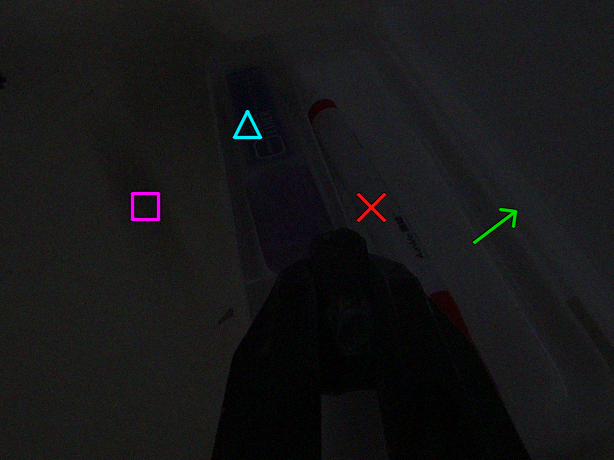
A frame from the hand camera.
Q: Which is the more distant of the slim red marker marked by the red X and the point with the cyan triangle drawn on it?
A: The point with the cyan triangle drawn on it.
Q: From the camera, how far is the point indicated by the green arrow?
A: 0.143 m.
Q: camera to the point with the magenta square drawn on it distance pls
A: 0.165 m.
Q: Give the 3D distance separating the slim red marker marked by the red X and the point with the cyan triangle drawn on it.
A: 0.067 m.
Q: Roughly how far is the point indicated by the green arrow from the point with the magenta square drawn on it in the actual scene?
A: 0.153 m.
